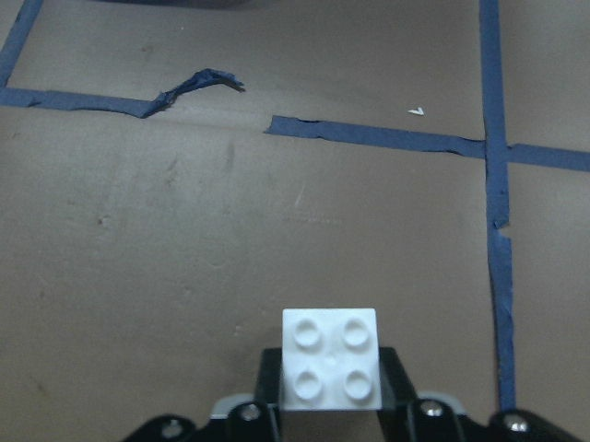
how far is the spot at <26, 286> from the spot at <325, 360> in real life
Going straight from the spot at <325, 360> to the spot at <26, 286> covers 5.0 in.
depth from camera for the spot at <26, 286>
The depth of the spot at <26, 286> is 6.9 in.
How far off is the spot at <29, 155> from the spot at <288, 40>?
A straight line from the spot at <288, 40> to the spot at <29, 155> would be 5.3 in long.
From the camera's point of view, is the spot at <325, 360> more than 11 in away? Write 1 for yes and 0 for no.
0
